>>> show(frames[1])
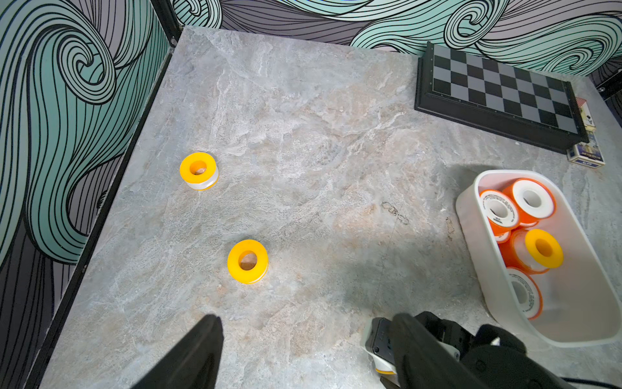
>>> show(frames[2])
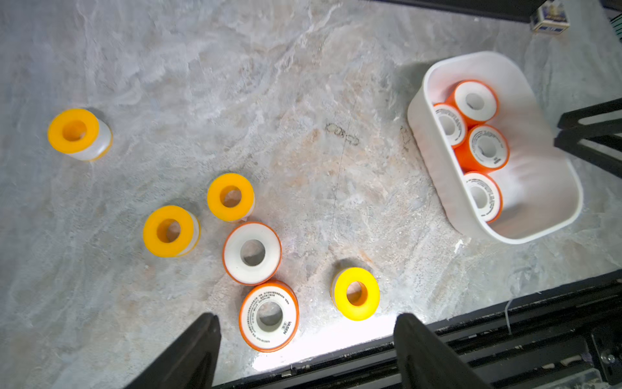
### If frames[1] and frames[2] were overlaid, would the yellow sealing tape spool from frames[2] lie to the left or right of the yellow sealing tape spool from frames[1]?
right

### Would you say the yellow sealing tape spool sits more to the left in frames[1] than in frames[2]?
yes

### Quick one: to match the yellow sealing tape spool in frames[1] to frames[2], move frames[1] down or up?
down

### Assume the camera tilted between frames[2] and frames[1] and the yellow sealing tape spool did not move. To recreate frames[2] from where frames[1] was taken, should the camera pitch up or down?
up

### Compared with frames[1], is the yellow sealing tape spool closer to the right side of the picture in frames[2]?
yes

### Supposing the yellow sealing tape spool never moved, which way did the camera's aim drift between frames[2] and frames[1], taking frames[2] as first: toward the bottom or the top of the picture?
the bottom

